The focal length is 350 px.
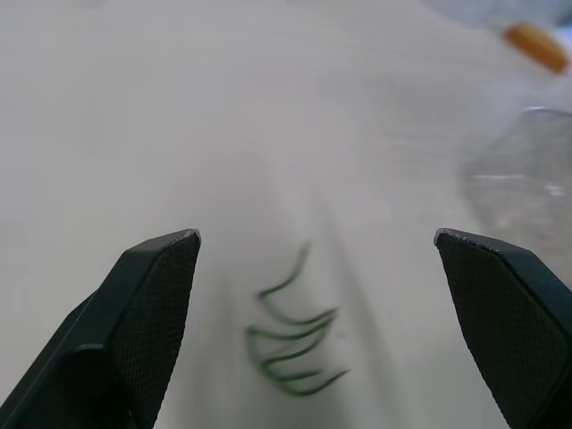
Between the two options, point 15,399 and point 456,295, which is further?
point 456,295

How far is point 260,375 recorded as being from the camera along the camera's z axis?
164 mm

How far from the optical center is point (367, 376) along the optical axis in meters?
0.18

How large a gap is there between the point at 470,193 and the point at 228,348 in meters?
0.25

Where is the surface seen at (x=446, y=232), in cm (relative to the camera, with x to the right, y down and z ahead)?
(4.3, 0.5, 9.6)

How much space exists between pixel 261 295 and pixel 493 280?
13.0 cm

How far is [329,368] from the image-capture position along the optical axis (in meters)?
0.18

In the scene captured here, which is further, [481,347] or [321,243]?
[321,243]

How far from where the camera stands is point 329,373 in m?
0.18

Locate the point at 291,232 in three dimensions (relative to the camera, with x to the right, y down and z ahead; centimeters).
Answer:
(0.2, 1.0, 21.6)

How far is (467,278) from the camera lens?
84 millimetres

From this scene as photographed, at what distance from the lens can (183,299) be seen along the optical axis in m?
0.09

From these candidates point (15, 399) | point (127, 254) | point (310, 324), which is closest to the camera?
point (15, 399)

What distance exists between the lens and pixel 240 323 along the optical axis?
0.570 feet

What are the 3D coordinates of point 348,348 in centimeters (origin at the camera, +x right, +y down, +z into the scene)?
(3.2, 7.1, 19.0)

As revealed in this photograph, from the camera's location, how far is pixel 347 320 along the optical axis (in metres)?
0.20

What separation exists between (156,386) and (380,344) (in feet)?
0.51

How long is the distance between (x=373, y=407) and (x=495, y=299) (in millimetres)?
130

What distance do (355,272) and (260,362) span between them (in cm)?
8.2

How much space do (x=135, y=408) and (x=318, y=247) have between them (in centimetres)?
16.3

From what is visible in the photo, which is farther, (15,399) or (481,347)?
(481,347)

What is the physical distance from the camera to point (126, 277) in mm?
67

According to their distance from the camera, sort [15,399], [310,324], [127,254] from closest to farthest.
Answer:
[15,399] < [127,254] < [310,324]
